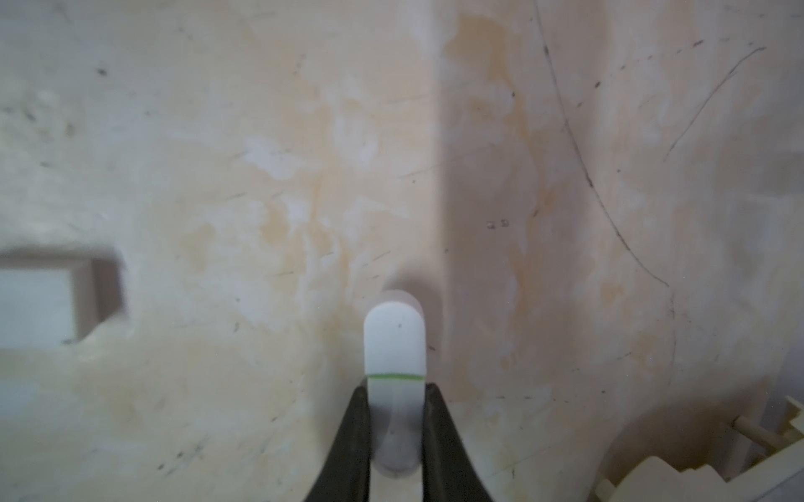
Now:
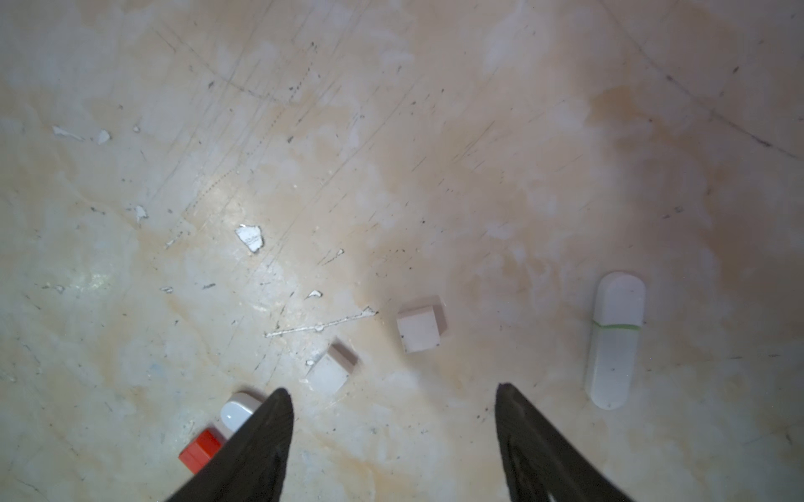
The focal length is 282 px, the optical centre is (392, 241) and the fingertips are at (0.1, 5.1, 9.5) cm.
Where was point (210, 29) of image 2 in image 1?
out of view
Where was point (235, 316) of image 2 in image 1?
out of view
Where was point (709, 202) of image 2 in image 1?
[532, 225]
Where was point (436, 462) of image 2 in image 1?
out of view
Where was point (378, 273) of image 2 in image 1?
out of view
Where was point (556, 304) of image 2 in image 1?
[333, 307]
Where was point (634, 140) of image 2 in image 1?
[491, 108]
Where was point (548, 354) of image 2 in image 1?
[305, 376]
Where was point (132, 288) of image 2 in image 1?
out of view
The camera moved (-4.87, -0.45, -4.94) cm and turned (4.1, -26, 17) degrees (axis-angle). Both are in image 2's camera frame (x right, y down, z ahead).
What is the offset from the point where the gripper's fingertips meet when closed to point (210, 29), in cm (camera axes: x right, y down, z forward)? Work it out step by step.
Match in image 1: out of view, so can't triangulate
Depth by eye ≈ 12.2 cm
Right of the camera ≈ -7.9 cm
Down from the camera ≈ -8.6 cm
Offset = (right, down, depth) - fingertips = (-7.9, -8.6, 12.2) - (0.1, 5.1, 9.5) = (-8.0, -13.7, 2.7) cm
Between the fingers? no
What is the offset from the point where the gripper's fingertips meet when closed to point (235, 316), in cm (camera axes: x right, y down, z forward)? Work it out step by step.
Match in image 1: out of view, so can't triangulate
Depth by eye ≈ 14.3 cm
Right of the camera ≈ -7.9 cm
Down from the camera ≈ 3.5 cm
Offset = (right, down, depth) - fingertips = (-7.9, 3.5, 14.3) - (0.1, 5.1, 9.5) = (-8.0, -1.6, 4.8) cm
Between the fingers? no
